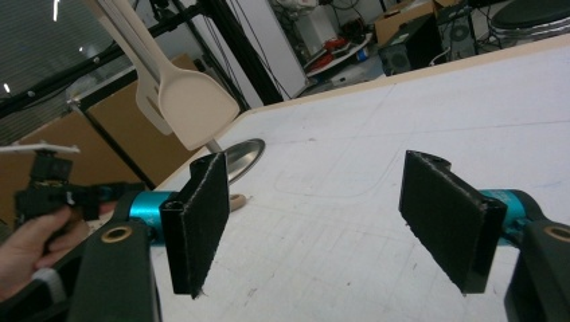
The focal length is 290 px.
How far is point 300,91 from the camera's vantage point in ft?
8.884

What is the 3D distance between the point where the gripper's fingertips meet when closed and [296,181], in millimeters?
223

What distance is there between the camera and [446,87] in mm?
331

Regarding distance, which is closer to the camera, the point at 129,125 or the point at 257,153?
the point at 257,153

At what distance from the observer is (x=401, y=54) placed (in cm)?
155.7

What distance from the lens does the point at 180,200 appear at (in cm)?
7.2

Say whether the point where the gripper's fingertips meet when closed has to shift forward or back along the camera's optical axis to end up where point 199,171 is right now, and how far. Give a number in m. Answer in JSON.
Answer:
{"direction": "back", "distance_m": 0.025}

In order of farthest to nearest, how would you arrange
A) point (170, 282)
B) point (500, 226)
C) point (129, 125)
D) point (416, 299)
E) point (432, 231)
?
point (129, 125)
point (170, 282)
point (416, 299)
point (432, 231)
point (500, 226)

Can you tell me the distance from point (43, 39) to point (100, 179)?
1.384 m

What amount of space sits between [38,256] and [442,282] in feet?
1.303

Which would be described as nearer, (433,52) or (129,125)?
(433,52)

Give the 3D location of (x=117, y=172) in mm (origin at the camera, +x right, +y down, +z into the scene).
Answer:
(-1039, 72, 1803)

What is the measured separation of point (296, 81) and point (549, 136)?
101.29 inches

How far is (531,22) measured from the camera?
785 millimetres

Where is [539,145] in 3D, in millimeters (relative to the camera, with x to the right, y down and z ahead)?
(180, -11, 204)

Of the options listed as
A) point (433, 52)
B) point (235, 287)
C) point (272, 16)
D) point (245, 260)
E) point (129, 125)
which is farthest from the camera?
point (272, 16)

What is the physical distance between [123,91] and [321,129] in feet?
5.946

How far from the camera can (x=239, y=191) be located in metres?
0.391

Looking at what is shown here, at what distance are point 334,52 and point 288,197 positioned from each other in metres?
2.917

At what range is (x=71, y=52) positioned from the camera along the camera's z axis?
234.4cm

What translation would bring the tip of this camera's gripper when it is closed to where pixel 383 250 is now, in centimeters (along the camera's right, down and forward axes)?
(6.0, 5.4, 9.0)

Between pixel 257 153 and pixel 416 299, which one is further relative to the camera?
pixel 257 153

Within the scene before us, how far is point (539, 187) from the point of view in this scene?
0.590 ft

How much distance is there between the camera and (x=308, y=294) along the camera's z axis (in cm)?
20.4

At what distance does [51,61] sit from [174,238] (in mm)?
2931

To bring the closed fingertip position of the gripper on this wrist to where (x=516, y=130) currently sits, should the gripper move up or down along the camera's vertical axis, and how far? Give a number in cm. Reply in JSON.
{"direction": "up", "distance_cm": 3.2}

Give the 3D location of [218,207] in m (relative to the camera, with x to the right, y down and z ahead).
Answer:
(-0.021, 0.015, 0.091)
